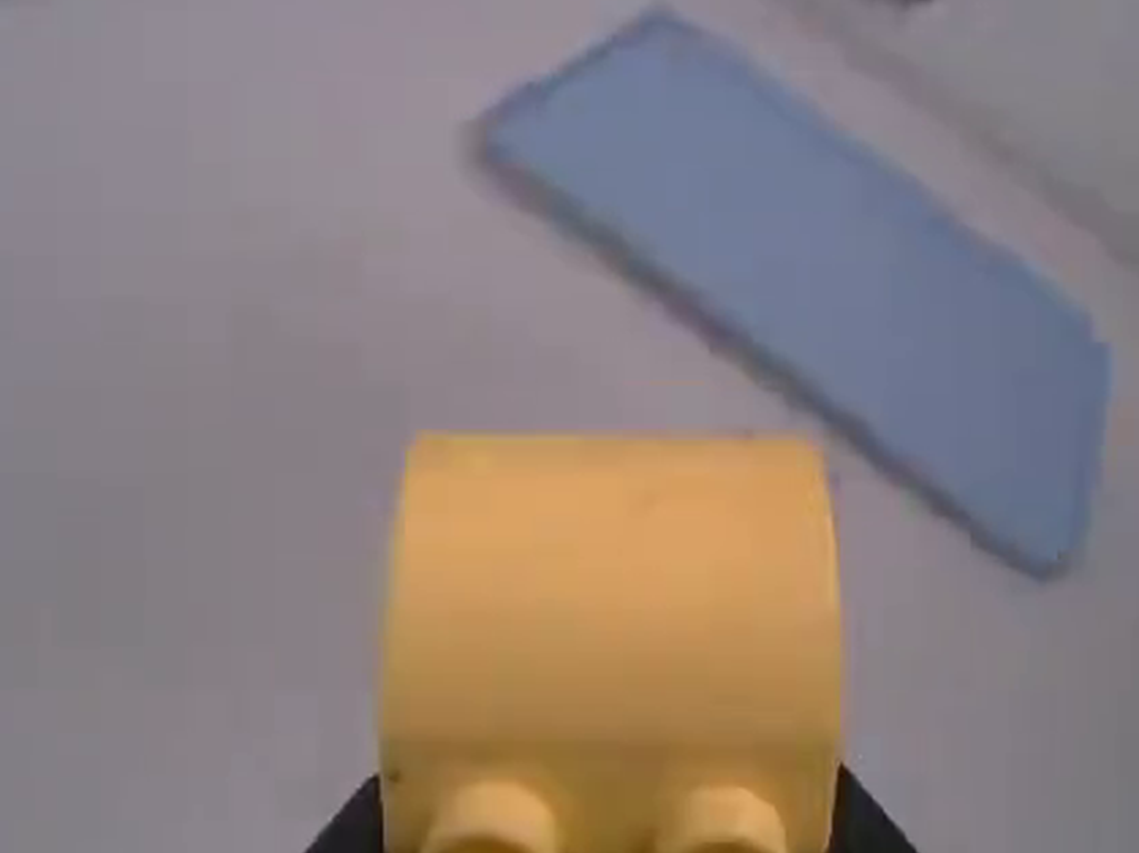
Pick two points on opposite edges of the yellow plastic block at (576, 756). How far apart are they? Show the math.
Actual size ≈ 3.2 cm
Edge pixels: (379, 756), (838, 756)
Apparent size = 838 - 379 = 459 px
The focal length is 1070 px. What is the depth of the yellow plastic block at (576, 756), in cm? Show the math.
Distance = focal length × actual size / apparent size = 1070 × 3.2 / 459 = 7.5 cm
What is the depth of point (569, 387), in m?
0.467
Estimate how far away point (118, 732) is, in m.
0.292
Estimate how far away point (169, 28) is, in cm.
49.4
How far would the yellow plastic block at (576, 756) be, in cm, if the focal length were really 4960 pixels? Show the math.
Distance = focal length × actual size / apparent size = 4960 × 3.2 / 459 = 34.6 cm
